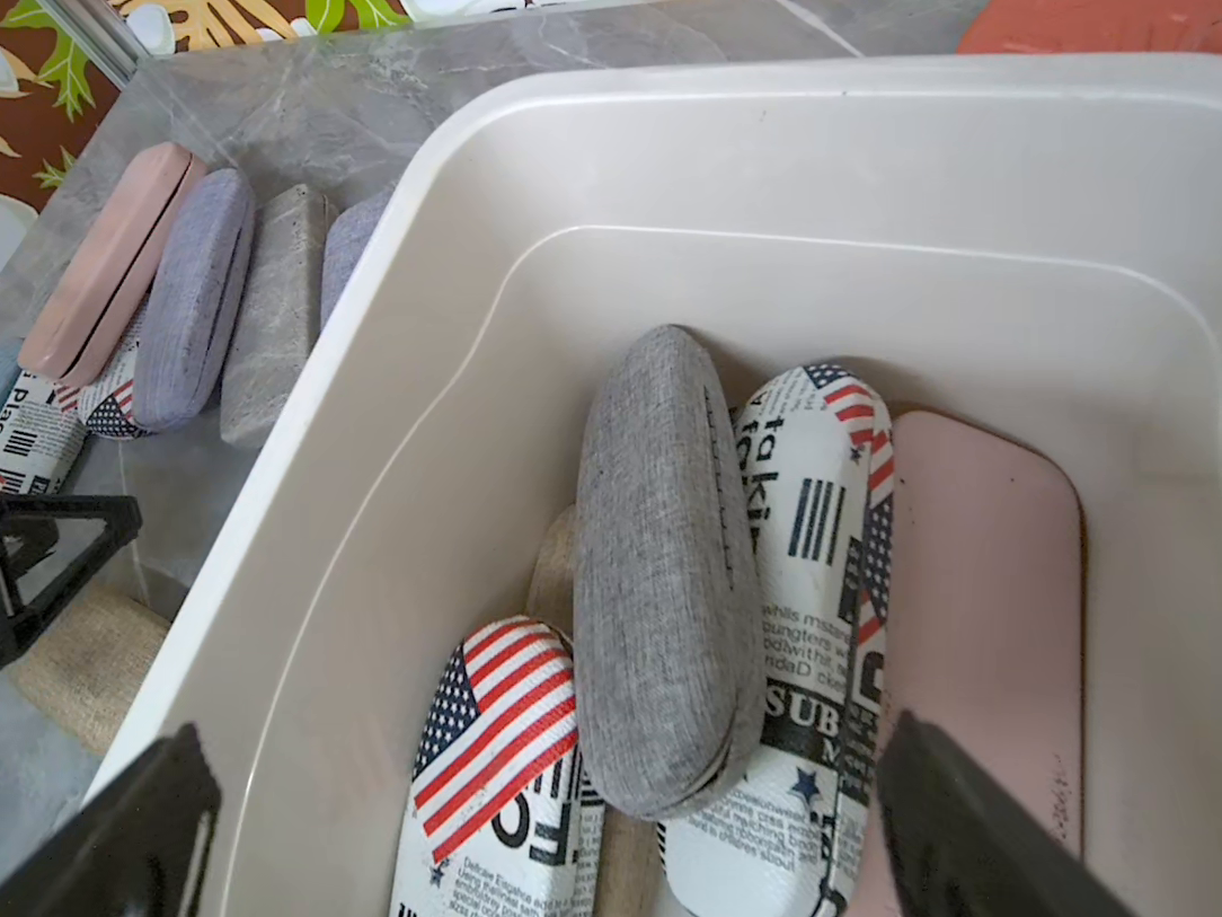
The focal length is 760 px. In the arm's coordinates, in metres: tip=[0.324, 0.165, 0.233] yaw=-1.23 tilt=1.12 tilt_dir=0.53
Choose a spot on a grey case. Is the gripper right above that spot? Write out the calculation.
Grey case: pixel (663, 575)
Spot straight below the gripper: (716, 859)
Gap right in the image ≈ 0.000 m
Gap up in the image ≈ 0.059 m
Image right, in the arm's axes = (cos(yaw), sin(yaw)) = (cos(-1.23), sin(-1.23)) = (0.334, -0.942)
Image up, in the arm's axes = (-sin(yaw), cos(yaw)) = (0.942, 0.334)
Move = gap right × image right + gap up × image up = 0.000 × (0.334, -0.942) + 0.059 × (0.942, 0.334) = (0.056, 0.020) m
Goal = tip + move = (0.324, 0.165) + (0.056, 0.020) = (0.380, 0.185) m
Length of the move = √(0.056² + 0.020²) = 0.059 m
Lined up (within 0.02 m)? 0.059 ≥ 0.02, so no
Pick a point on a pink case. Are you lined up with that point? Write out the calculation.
Pink case: pixel (977, 609)
Spot straight below the gripper: (716, 859)
Gap right in the image ≈ 0.084 m
Gap up in the image ≈ 0.063 m
Image right, in the arm's axes = (cos(yaw), sin(yaw)) = (cos(-1.23), sin(-1.23)) = (0.334, -0.942)
Image up, in the arm's axes = (-sin(yaw), cos(yaw)) = (0.942, 0.334)
Move = gap right × image right + gap up × image up = 0.084 × (0.334, -0.942) + 0.063 × (0.942, 0.334) = (0.087, -0.058) m
Goal = tip + move = (0.324, 0.165) + (0.087, -0.058) = (0.411, 0.107) m
Length of the move = √(0.087² + (-0.058)²) = 0.105 m
Lined up (within 0.02 m)? 0.105 ≥ 0.02, so no
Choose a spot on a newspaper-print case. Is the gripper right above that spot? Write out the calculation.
Newspaper-print case: pixel (498, 822)
Spot straight below the gripper: (716, 859)
Gap right in the image ≈ -0.064 m
Gap up in the image ≈ 0.010 m
Image right, in the arm's axes = (cos(yaw), sin(yaw)) = (cos(-1.23), sin(-1.23)) = (0.334, -0.942)
Image up, in the arm's axes = (-sin(yaw), cos(yaw)) = (0.942, 0.334)
Move = gap right × image right + gap up × image up = -0.064 × (0.334, -0.942) + 0.010 × (0.942, 0.334) = (-0.012, 0.064) m
Goal = tip + move = (0.324, 0.165) + (-0.012, 0.064) = (0.312, 0.229) m
Length of the move = √((-0.012)² + 0.064²) = 0.065 m
Lined up (within 0.02 m)? 0.065 ≥ 0.02, so no
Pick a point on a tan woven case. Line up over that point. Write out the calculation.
Tan woven case: pixel (95, 658)
Spot straight below the gripper: (716, 859)
Gap right in the image ≈ -0.309 m
Gap up in the image ≈ 0.087 m
Image right, in the arm's axes = (cos(yaw), sin(yaw)) = (cos(-1.23), sin(-1.23)) = (0.334, -0.942)
Image up, in the arm's axes = (-sin(yaw), cos(yaw)) = (0.942, 0.334)
Move = gap right × image right + gap up × image up = -0.309 × (0.334, -0.942) + 0.087 × (0.942, 0.334) = (-0.021, 0.320) m
Goal = tip + move = (0.324, 0.165) + (-0.021, 0.320) = (0.303, 0.485) m
Length of the move = √((-0.021)² + 0.320²) = 0.321 m
Lined up before the move (within 0.02 m)? 0.321 ≥ 0.02, so no
